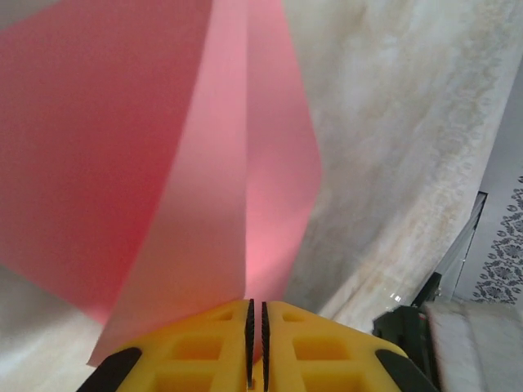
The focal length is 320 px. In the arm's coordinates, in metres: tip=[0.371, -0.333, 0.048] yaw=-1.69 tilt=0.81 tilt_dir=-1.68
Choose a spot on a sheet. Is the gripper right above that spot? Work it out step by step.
Sheet: at (196, 204)
Where the gripper would land: (196, 270)
Gap right in the picture ≈ 0.002 m
Gap up in the picture ≈ 0.025 m
Picture right, in the arm's axes = (cos(yaw), sin(yaw)) = (cos(-1.69), sin(-1.69)) = (-0.119, -0.993)
Picture up, in the arm's axes = (-sin(yaw), cos(yaw)) = (0.993, -0.119)
Move = gap right × picture right + gap up × picture up = 0.002 × (-0.119, -0.993) + 0.025 × (0.993, -0.119) = (0.025, -0.005) m
Target = tip + move = (0.371, -0.333) + (0.025, -0.005) = (0.396, -0.338) m
Distance to move = √(0.025² + (-0.005)²) = 0.025 m
Lined up (within 0.02 m)? 0.025 ≥ 0.02, so no
